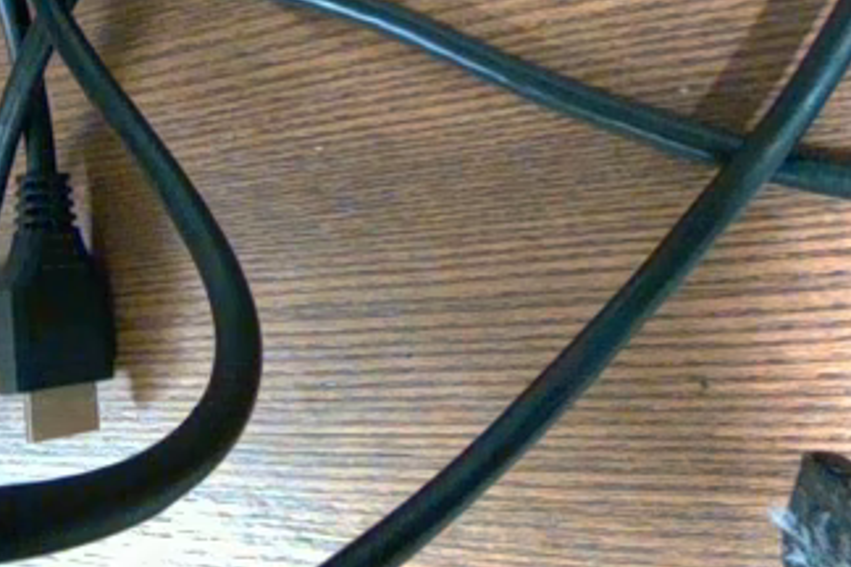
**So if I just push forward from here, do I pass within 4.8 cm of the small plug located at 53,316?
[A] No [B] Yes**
A

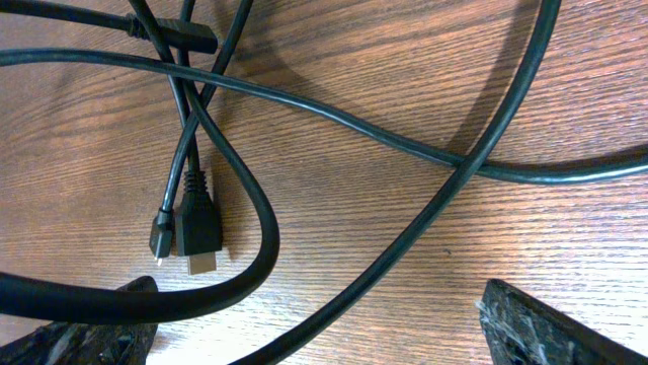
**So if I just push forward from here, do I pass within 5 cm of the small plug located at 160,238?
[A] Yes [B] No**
B

